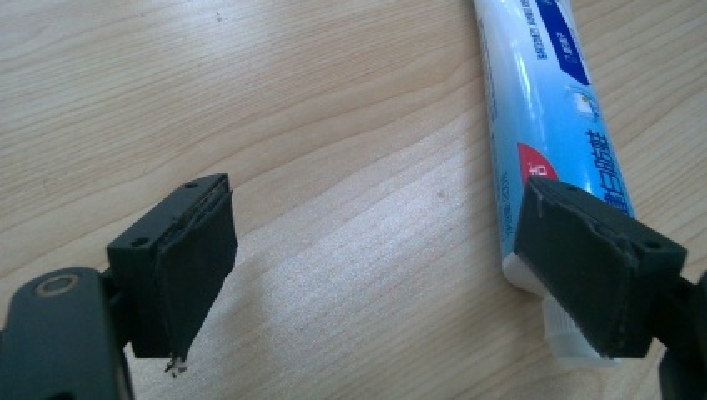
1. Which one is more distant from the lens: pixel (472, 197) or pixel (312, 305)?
pixel (472, 197)
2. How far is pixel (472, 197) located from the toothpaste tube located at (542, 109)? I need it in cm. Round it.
4 centimetres
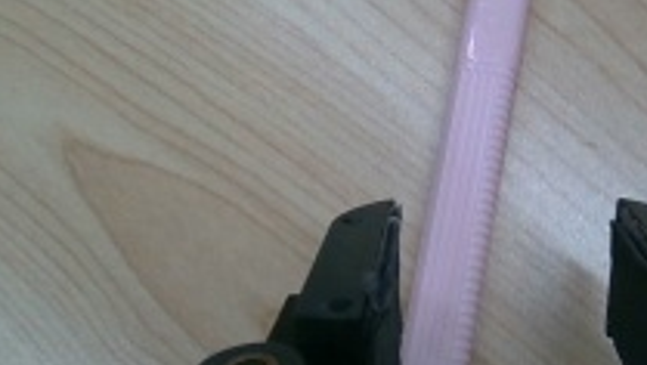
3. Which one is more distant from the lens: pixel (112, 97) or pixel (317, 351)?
pixel (112, 97)
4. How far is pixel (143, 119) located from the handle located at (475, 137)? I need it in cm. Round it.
7 centimetres
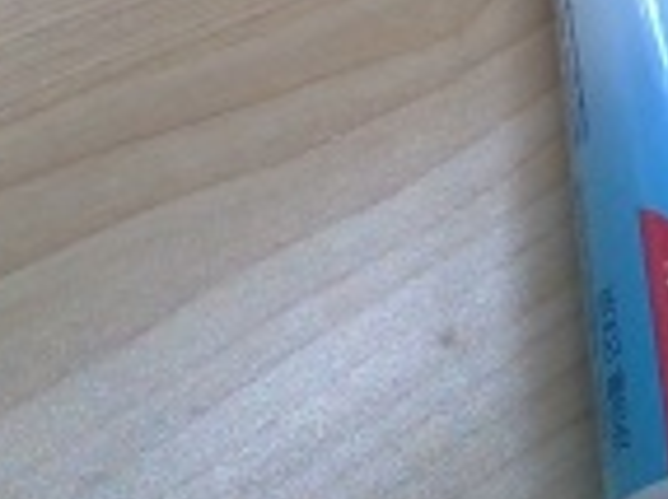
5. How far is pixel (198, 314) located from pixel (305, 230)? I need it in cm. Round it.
2 centimetres
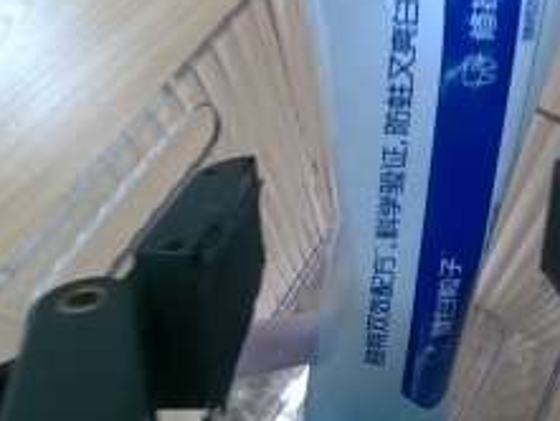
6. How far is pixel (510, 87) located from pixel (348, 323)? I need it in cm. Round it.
5 centimetres
